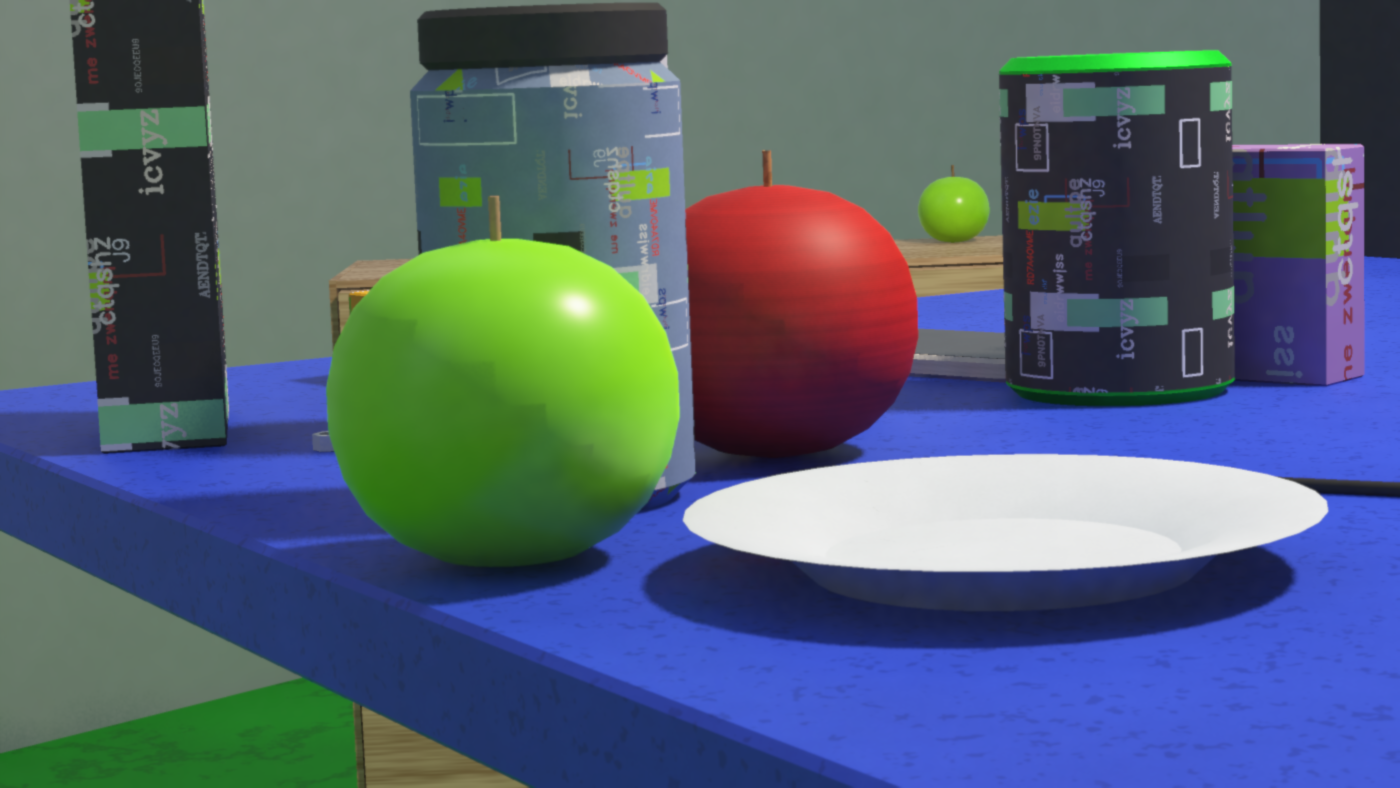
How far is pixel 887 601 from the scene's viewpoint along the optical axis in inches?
20.83

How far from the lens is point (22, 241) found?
327.4cm

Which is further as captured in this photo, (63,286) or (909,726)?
(63,286)

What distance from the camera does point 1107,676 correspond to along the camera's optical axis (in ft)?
1.522

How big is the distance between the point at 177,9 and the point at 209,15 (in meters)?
2.766

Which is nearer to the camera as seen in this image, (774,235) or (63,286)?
(774,235)

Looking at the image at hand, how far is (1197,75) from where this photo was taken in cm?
78.9

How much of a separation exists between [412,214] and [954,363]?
114.78 inches

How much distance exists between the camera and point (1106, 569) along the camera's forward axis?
51.1 centimetres

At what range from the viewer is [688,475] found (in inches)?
25.97

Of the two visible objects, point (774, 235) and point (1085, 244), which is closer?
point (774, 235)

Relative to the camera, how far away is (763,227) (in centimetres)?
69.5

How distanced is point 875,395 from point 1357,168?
0.225 metres

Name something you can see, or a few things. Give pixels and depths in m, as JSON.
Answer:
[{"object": "plate", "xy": [1005, 526], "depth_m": 0.589}]

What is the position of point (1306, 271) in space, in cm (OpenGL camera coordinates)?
(19.7, 4.0, -82.7)

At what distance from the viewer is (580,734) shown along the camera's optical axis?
487 mm

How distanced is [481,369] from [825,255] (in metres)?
0.170

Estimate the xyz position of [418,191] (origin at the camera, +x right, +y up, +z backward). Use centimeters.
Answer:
(-7.2, 5.2, -64.9)
